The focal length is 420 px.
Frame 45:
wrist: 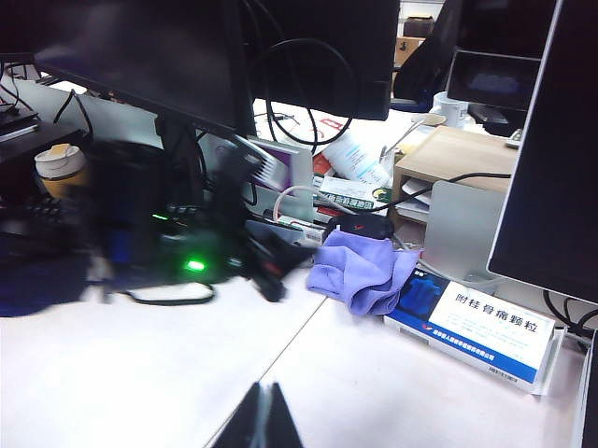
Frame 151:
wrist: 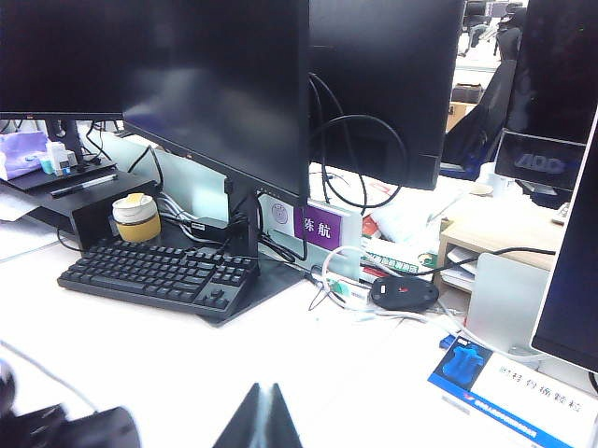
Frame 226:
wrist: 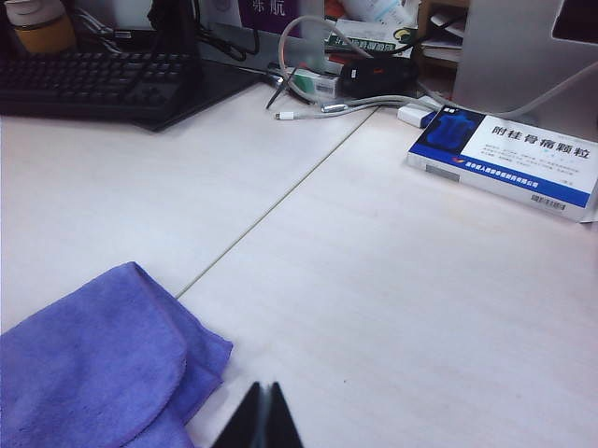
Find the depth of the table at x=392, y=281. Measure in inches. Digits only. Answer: 14.8
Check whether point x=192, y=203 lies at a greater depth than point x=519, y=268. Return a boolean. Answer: True
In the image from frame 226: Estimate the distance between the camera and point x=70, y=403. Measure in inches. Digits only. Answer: 11.3
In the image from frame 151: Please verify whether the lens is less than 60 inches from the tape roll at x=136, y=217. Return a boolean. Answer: True
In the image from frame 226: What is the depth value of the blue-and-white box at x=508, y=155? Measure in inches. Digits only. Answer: 18.2
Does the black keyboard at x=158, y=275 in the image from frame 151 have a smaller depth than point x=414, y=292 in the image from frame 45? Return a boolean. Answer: False
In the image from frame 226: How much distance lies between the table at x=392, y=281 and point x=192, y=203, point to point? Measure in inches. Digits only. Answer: 9.3
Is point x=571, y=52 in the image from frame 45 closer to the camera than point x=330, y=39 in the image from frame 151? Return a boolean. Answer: True
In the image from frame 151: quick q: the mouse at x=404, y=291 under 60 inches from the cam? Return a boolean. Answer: True
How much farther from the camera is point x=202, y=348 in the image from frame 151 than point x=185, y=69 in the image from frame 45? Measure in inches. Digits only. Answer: 7.3
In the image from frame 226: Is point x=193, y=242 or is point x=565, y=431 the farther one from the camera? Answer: point x=193, y=242
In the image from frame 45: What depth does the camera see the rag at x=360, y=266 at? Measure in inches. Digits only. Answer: 24.5
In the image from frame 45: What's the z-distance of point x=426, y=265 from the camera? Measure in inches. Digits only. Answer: 25.6
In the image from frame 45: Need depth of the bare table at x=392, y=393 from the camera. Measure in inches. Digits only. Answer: 19.6
